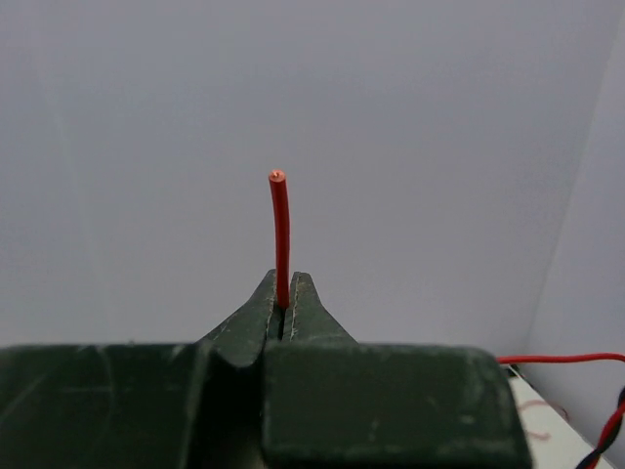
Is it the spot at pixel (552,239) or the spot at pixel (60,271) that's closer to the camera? the spot at pixel (60,271)
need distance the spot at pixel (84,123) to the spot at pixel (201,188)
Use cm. approx. 16.6 centimeters
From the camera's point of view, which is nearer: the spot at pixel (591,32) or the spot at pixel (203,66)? the spot at pixel (203,66)
